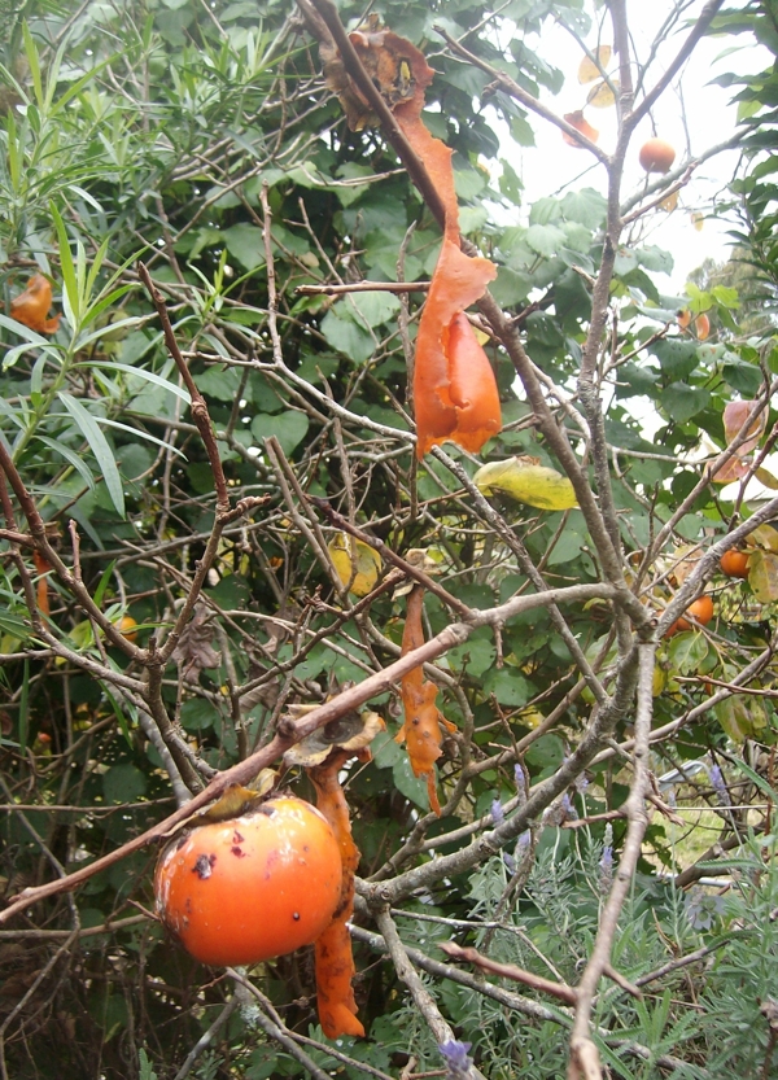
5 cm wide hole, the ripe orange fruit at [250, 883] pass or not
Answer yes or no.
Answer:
No.
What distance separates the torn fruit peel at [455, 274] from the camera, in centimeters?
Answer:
40.5 cm.
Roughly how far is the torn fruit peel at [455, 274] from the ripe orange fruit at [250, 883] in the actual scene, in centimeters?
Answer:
24.0 cm.
